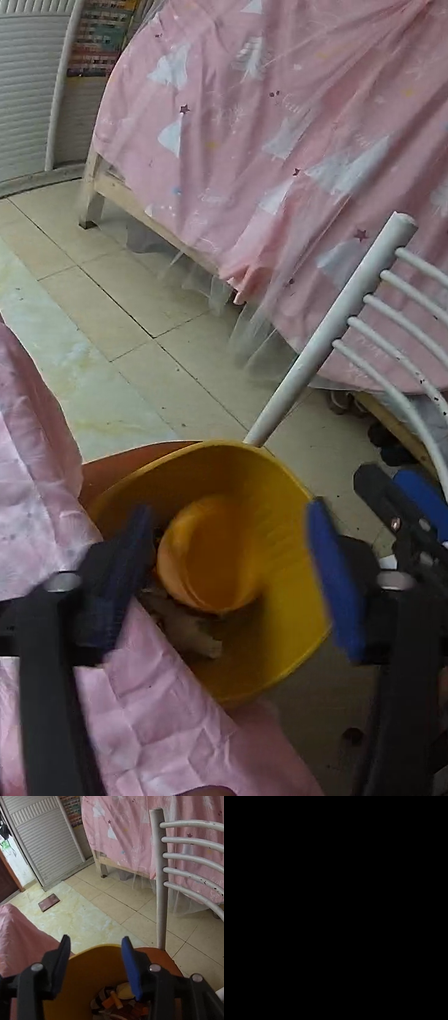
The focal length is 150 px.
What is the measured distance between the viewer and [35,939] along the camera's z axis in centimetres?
29.8

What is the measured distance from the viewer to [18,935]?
0.246 meters

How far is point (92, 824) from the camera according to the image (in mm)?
1333

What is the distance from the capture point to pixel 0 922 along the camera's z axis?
0.796ft

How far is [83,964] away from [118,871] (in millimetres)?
1506

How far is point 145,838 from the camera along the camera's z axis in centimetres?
100.1

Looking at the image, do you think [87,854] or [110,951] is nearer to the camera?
[110,951]

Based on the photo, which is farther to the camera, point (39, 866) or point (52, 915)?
point (39, 866)

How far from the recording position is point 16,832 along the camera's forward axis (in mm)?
1366

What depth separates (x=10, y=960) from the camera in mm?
181

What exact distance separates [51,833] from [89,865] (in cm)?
78.2

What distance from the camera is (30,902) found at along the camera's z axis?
1.866 meters

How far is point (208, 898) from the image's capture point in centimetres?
73.3

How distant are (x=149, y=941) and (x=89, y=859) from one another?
169.4cm

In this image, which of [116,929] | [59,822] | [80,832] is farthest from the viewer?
[80,832]

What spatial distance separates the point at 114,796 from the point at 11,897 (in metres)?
2.338

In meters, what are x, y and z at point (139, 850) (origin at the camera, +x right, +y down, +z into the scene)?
(0.229, -0.457, 1.105)

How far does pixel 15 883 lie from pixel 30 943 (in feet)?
8.231

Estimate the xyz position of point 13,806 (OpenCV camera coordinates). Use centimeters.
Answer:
(-118.3, -127.5, 117.8)

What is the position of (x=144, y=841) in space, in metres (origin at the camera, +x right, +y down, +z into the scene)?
(0.259, -0.506, 1.022)

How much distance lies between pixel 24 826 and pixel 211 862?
1.984m

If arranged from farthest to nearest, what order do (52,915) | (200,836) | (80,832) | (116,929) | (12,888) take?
(12,888)
(80,832)
(52,915)
(116,929)
(200,836)

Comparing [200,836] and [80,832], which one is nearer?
[200,836]
